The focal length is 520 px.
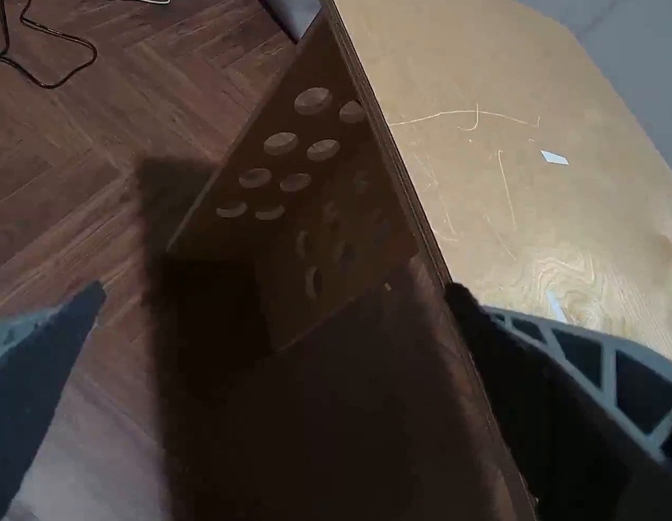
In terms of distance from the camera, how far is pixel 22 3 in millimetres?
1166

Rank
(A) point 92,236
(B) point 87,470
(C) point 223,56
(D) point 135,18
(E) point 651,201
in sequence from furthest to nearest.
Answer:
(C) point 223,56, (D) point 135,18, (A) point 92,236, (B) point 87,470, (E) point 651,201

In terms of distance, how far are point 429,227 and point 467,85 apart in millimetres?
228

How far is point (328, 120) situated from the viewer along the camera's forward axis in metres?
0.823

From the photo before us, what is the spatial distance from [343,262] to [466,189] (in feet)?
1.788

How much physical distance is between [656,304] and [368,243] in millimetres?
479

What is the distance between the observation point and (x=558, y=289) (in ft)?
1.382

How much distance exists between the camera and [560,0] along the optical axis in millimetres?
1792

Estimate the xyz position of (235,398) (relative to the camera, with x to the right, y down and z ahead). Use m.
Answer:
(-0.195, 0.277, 1.048)

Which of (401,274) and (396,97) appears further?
(401,274)

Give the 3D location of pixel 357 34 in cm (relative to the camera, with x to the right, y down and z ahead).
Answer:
(2.3, -20.6, 45.6)

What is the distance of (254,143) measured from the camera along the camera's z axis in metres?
0.824

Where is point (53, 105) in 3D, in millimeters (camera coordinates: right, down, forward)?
(-654, -344, 1088)

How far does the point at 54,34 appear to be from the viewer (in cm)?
118.1

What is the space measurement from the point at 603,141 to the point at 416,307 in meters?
0.860

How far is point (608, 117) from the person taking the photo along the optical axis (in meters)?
0.725

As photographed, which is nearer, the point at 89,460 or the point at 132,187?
the point at 89,460

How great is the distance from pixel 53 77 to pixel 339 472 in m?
1.108

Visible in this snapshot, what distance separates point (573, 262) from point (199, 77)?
48.79 inches

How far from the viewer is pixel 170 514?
34.78 inches

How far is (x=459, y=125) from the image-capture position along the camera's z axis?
0.471 meters

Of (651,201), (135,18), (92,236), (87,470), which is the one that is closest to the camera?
(651,201)

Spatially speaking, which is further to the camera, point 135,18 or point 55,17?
point 135,18
